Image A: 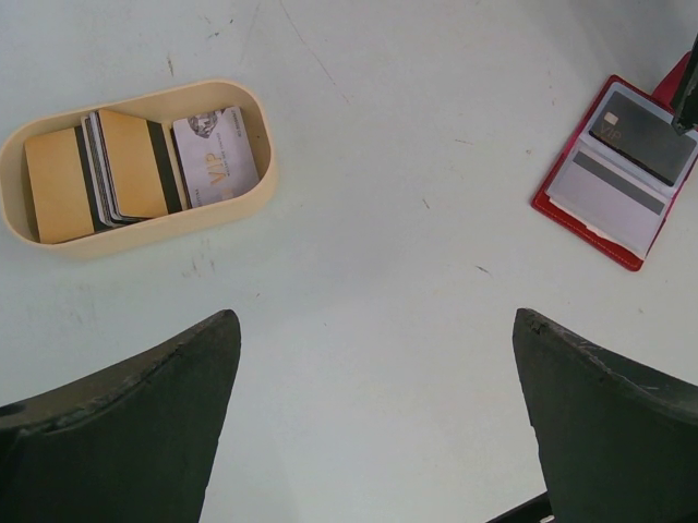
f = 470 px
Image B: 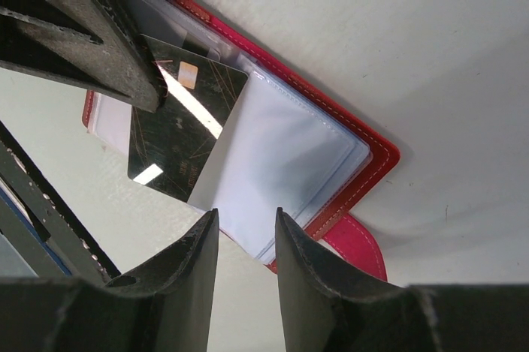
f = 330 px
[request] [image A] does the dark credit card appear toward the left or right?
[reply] right
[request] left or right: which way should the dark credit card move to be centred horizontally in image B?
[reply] right
